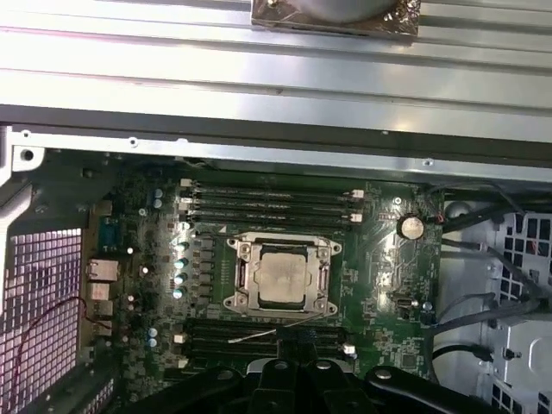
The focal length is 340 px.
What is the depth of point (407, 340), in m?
0.316
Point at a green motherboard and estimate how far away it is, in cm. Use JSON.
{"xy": [236, 254], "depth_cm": 31.1}
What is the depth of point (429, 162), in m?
0.161
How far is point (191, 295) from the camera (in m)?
0.312
